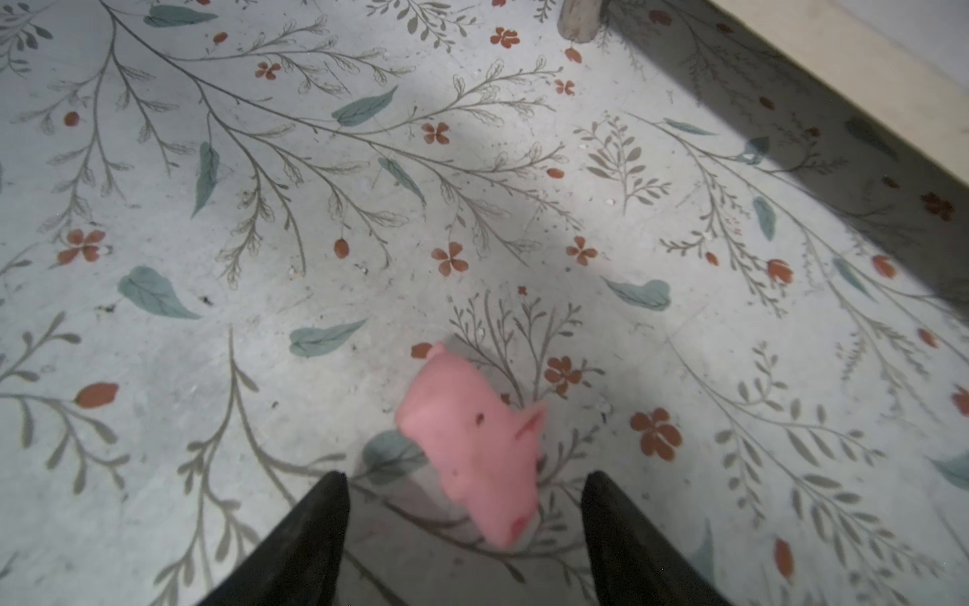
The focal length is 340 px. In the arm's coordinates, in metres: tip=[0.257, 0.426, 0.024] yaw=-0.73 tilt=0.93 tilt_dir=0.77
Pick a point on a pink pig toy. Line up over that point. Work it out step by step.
Pink pig toy: at (479, 440)
Going straight down, the gripper lands at: (462, 489)
Error right in the image: about 0.003 m
Error up in the image: about 0.010 m
Image right, in the arm's axes = (cos(yaw), sin(yaw)) = (cos(-0.73), sin(-0.73)) = (0.745, -0.667)
Image up, in the arm's axes = (-sin(yaw), cos(yaw)) = (0.667, 0.745)
Move = error right * image right + error up * image up = 0.003 * (0.745, -0.667) + 0.010 * (0.667, 0.745) = (0.009, 0.005) m
Target = tip + move = (0.257, 0.426) + (0.009, 0.005) = (0.266, 0.431) m
Length of the move = sqrt(0.009^2 + 0.005^2) = 0.010 m
Lined up before moving (within 0.02 m)? 0.010 < 0.02, so yes
